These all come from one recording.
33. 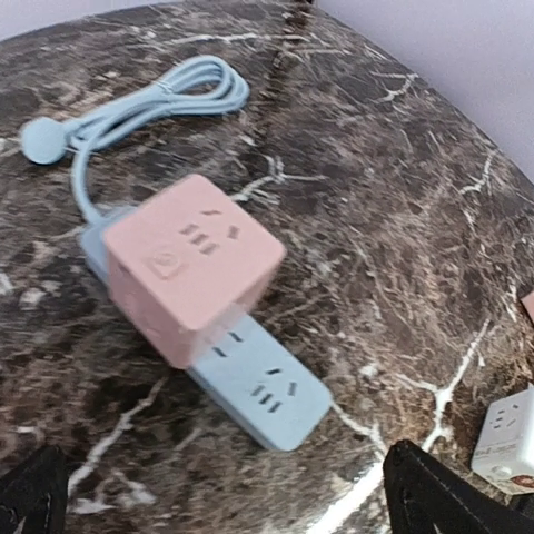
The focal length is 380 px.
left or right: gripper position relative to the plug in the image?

Left

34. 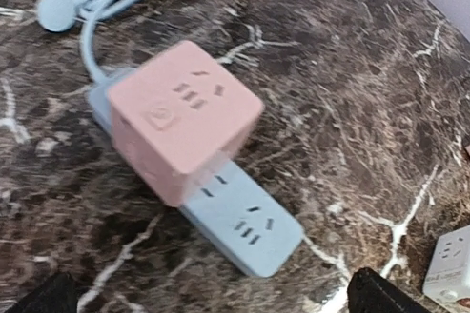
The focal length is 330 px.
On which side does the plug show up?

Right

